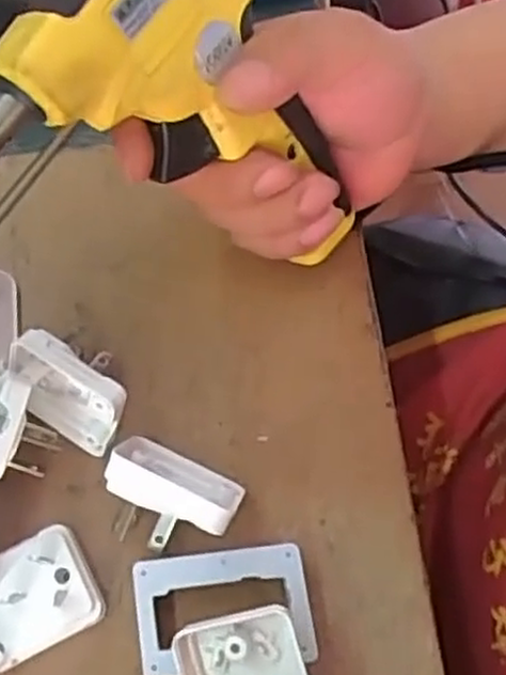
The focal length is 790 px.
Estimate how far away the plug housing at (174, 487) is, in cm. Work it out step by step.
Endpoints: (104, 470), (226, 530)
Actual size ≈ 5.0 cm
Size in pixels = √((226 − 104)² + (530 − 470)²) = 136 px
Distance = focal length × actual size / size in pixels = 790 × 5.0 / 136 = 29.0 cm
